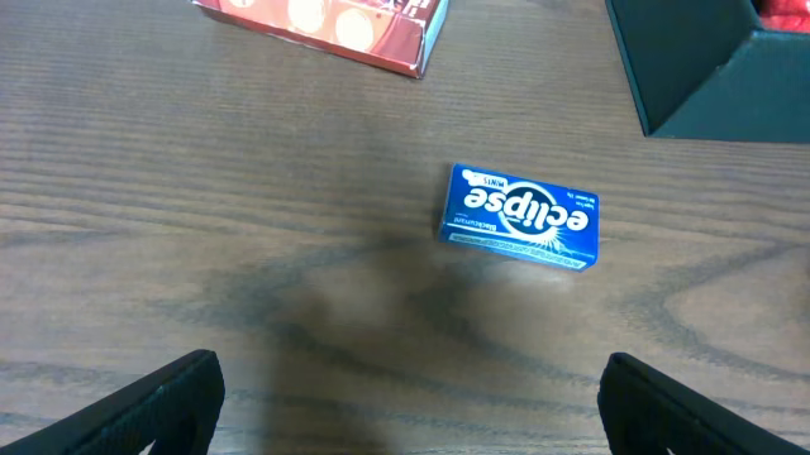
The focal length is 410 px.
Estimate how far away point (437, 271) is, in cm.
20.8
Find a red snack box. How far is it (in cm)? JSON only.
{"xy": [377, 32], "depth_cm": 22.7}
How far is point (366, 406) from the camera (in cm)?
18.1
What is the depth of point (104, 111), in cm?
22.9
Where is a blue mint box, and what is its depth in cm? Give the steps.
Pixel: (522, 219)
Opposite edges: (446, 201), (597, 234)
Size in pixels = √((597 - 446)² + (234 - 201)²) = 155 px
True size ≈ 7.5 cm
Distance = focal length × true size / size in pixels = 410 × 7.5 / 155 = 19.8 cm
